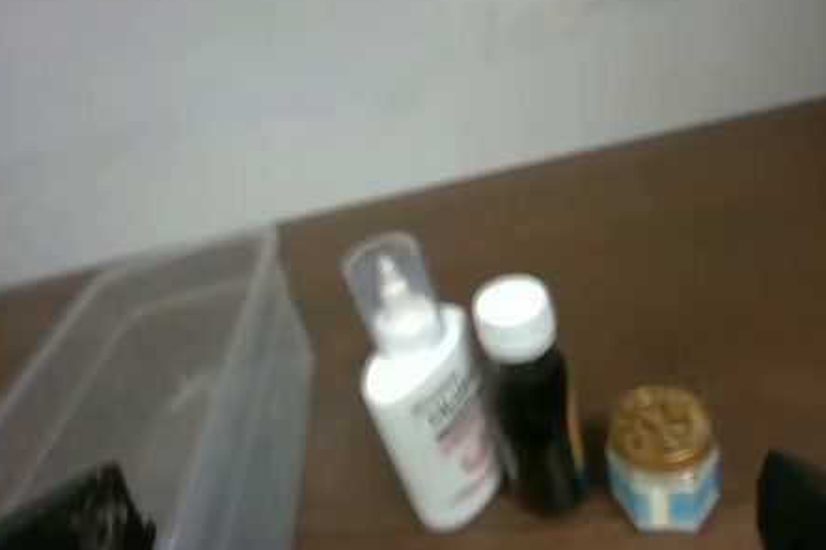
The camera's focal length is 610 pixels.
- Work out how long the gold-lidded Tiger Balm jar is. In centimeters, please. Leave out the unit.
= 6.0
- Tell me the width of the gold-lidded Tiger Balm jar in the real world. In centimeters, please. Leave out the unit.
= 4.2
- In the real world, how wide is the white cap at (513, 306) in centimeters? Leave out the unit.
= 3.0
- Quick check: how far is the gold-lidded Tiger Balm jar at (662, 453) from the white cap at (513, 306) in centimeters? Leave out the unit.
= 8.1
